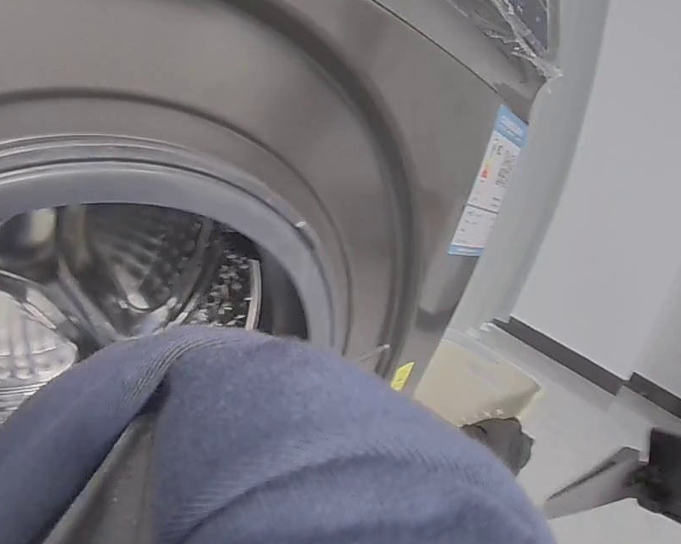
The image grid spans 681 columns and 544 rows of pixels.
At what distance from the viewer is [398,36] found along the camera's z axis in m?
0.202

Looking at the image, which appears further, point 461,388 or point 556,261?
point 556,261

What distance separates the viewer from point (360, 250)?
27.1 cm

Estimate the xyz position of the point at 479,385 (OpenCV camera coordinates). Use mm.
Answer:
(308, 248, 1006)

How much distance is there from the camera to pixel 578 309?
2.315 meters

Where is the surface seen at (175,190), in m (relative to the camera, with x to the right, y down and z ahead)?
(-0.063, -0.031, 0.161)

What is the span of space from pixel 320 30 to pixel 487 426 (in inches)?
24.81

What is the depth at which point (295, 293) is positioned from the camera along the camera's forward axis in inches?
9.61

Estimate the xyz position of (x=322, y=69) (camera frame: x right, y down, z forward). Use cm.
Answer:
(-0.4, -8.9, 18.5)

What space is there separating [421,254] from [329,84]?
150 millimetres

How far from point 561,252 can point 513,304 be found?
37.4 centimetres

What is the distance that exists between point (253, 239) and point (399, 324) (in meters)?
0.165

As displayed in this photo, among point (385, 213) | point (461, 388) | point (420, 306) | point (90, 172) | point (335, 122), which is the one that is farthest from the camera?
point (461, 388)

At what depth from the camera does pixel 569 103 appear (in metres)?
1.954

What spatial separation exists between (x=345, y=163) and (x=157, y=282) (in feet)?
1.307

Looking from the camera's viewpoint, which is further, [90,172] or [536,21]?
[536,21]

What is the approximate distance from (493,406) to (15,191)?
40.03 inches

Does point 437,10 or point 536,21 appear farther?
point 536,21

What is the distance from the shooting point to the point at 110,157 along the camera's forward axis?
0.137 m

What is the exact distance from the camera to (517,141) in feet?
1.145

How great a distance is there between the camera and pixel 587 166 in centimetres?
224.7

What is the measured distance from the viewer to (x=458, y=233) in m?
0.333

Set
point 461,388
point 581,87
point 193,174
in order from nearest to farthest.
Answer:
point 193,174 < point 461,388 < point 581,87
